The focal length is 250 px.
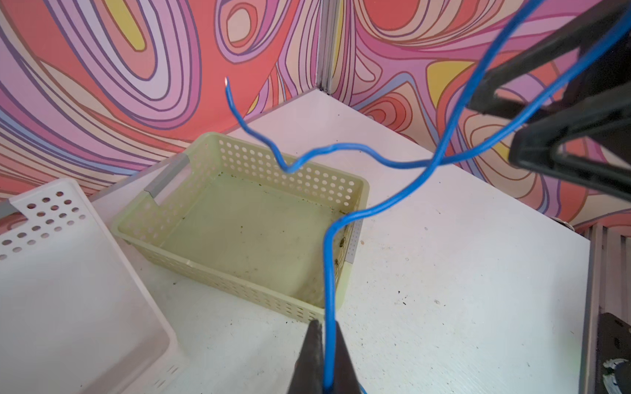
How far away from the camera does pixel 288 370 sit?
0.983 ft

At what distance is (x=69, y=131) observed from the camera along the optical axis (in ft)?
1.298

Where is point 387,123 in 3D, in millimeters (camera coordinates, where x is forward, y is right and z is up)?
(710, 212, 199)

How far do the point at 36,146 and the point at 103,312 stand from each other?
258 millimetres

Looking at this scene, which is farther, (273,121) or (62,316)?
(273,121)

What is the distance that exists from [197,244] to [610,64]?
44.9 centimetres

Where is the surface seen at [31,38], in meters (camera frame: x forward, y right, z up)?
(0.325, -0.362, 0.189)

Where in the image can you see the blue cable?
[329,247]

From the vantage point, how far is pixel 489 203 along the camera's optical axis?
49.8 centimetres

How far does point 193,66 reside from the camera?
484 mm

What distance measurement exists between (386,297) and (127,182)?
503 millimetres

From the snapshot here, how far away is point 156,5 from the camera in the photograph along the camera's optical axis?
1.305ft

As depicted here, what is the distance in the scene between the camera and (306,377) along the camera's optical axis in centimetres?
6.7

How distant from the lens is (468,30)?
18.75 inches

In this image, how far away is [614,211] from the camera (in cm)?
46.4

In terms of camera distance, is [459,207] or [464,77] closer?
[459,207]

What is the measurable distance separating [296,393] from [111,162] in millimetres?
551

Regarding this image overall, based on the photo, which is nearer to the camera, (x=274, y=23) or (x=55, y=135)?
(x=55, y=135)
